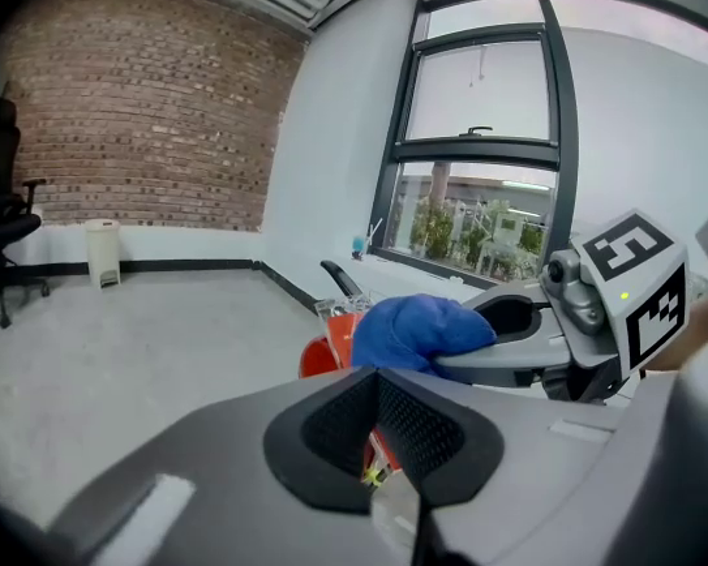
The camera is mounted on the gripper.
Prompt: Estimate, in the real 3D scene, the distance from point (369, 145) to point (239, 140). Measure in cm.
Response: 122.7 centimeters

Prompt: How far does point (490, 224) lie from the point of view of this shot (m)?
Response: Point (490, 224) sits about 0.775 meters away.

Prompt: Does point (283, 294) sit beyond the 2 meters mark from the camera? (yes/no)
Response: no

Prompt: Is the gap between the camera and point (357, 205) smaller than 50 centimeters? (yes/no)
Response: no

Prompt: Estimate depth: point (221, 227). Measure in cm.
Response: The depth is 150.9 centimeters.

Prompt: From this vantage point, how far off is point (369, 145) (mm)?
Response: 927 millimeters or so.

